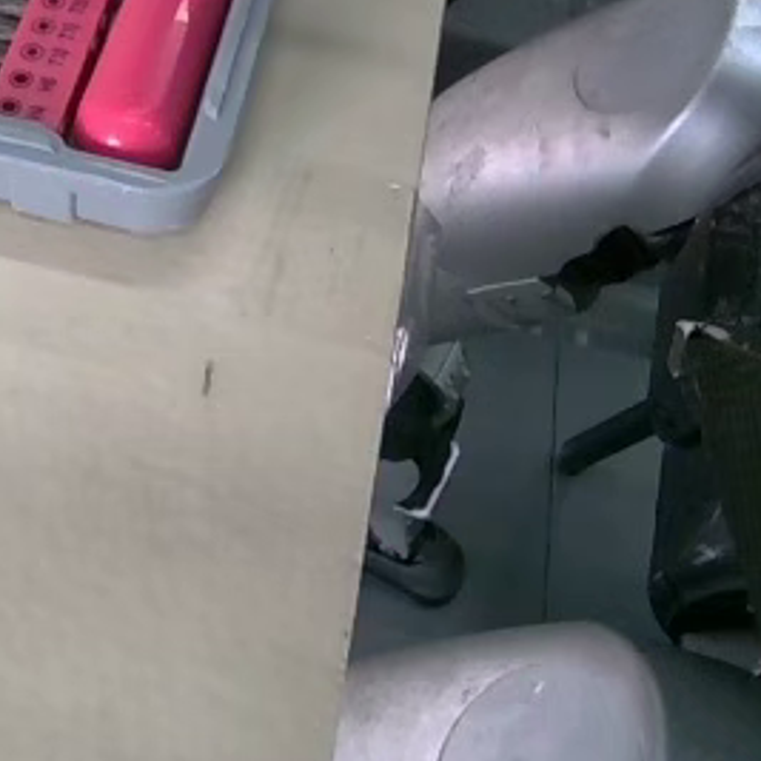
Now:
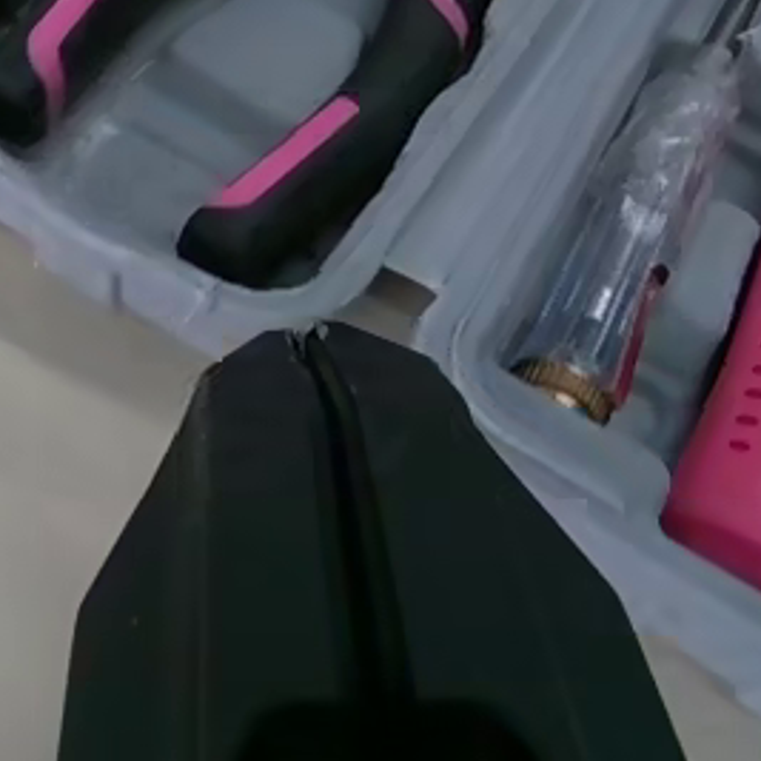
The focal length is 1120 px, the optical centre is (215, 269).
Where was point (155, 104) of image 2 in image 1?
out of view
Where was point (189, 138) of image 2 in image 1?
out of view
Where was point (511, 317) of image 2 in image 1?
out of view
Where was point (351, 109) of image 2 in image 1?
out of view
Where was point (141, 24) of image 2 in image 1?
out of view
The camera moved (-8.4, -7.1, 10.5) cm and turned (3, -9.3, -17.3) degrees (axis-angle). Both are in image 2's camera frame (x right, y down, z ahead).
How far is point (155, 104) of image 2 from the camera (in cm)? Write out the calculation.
Same point in image 1: out of view, so can't triangulate
Depth by eye ≈ 16.4 cm
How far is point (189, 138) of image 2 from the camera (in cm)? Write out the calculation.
Same point in image 1: out of view, so can't triangulate
Depth by eye ≈ 16.1 cm
